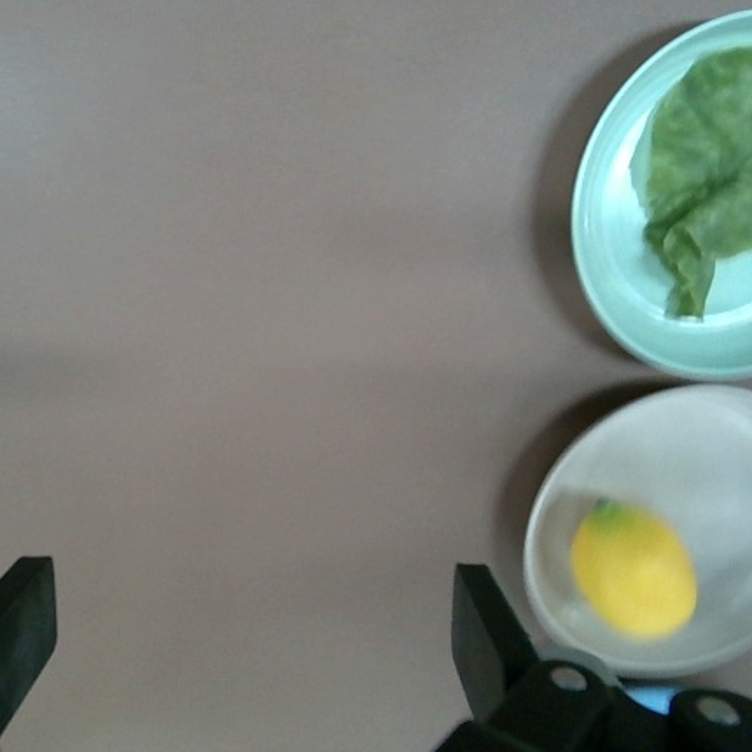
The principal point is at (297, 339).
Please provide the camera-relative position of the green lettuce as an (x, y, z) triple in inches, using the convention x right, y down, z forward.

9.7, -3.8, 14.7

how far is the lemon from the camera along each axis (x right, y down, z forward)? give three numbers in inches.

7.6, 5.1, 15.3

